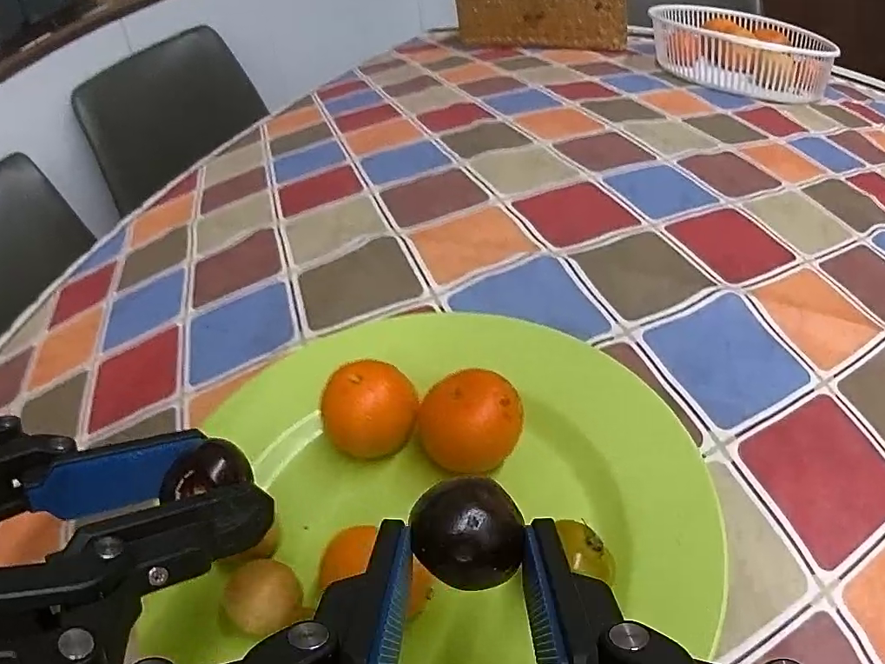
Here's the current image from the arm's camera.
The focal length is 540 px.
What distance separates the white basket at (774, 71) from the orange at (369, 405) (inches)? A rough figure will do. About 25 inches, straight-line.
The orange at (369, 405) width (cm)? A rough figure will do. Approximately 4 centimetres.
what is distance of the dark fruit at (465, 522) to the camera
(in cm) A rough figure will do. 11 centimetres or so.
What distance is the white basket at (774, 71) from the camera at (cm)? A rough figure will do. Around 48 centimetres.
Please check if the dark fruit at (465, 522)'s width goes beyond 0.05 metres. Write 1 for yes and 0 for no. 0
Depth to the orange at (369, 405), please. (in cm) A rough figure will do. It's 20 centimetres away.
